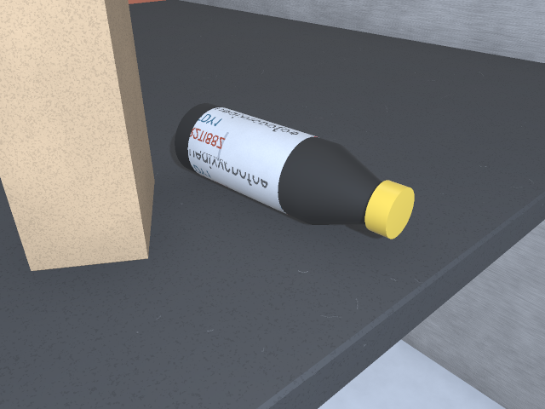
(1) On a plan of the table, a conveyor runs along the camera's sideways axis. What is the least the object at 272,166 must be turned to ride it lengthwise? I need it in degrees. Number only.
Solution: 42
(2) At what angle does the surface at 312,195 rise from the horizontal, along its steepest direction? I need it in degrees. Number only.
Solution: 79
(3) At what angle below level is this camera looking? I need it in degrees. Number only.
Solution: 30
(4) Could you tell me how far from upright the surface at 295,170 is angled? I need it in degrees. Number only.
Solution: 36
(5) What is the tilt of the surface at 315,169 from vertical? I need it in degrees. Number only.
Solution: 43
